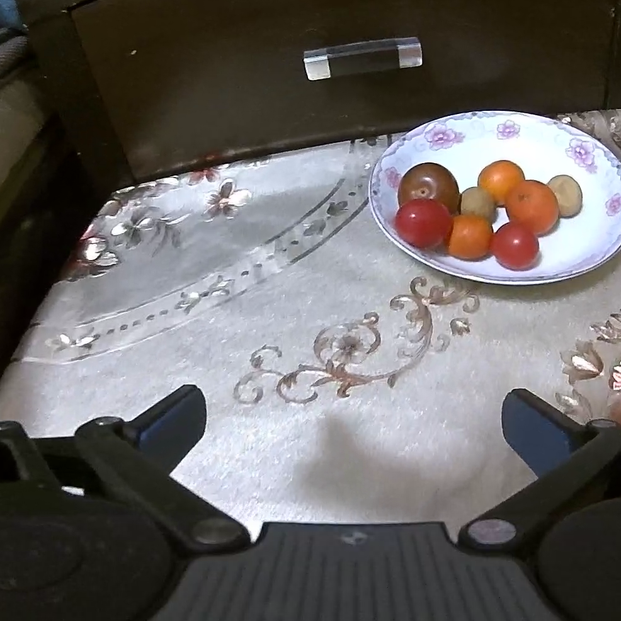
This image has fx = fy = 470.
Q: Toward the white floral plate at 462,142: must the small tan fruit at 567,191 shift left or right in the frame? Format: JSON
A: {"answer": "left"}
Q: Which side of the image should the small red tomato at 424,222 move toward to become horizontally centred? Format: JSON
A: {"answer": "left"}
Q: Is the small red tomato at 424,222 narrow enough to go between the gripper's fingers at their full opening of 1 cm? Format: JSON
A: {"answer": false}
